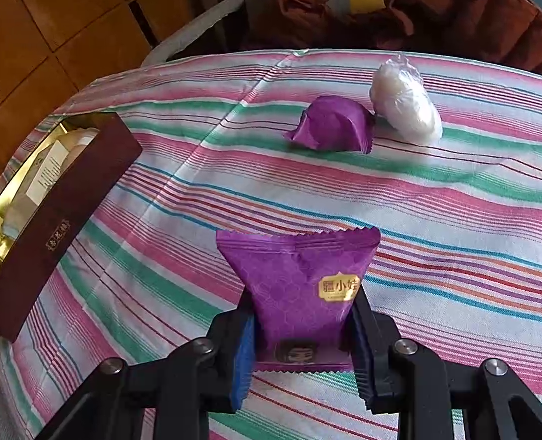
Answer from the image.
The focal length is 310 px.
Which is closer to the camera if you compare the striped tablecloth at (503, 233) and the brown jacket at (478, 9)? the striped tablecloth
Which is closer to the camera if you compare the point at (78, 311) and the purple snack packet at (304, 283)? the purple snack packet at (304, 283)
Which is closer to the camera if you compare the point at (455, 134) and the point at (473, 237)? the point at (473, 237)
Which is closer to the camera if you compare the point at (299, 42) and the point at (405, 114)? the point at (405, 114)
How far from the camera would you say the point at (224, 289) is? 18 centimeters
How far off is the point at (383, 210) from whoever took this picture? 17 centimeters
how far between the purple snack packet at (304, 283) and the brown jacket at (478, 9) 45 centimeters
